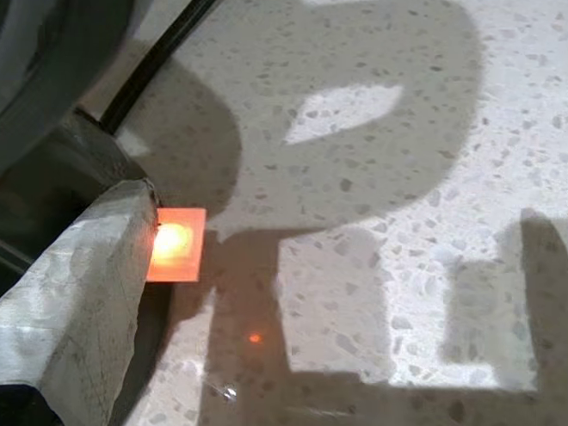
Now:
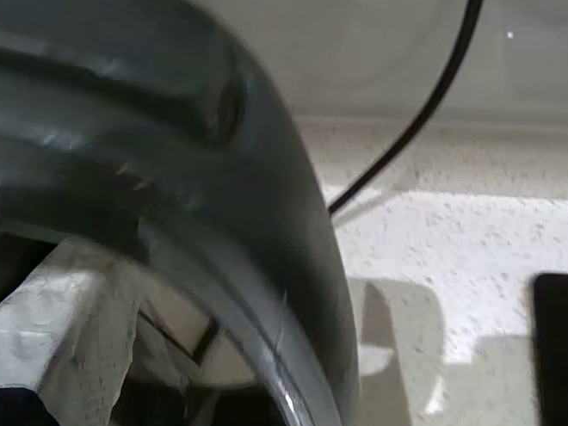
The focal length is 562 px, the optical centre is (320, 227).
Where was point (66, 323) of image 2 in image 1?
on the gripper
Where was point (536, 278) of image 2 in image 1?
out of view
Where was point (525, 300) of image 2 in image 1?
out of view
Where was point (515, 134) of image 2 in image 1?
out of view
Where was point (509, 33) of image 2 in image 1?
out of view
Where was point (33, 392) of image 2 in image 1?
on the gripper
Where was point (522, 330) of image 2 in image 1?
out of view
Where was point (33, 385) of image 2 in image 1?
on the gripper
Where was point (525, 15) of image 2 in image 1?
out of view
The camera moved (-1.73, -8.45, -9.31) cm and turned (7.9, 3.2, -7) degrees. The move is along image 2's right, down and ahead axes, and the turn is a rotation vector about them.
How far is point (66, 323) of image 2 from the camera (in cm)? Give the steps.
Same point in image 1: it moves with the camera, so can't triangulate
Depth ≈ 8.1 cm
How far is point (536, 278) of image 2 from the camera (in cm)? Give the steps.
Same point in image 1: out of view, so can't triangulate
Depth ≈ 30.3 cm
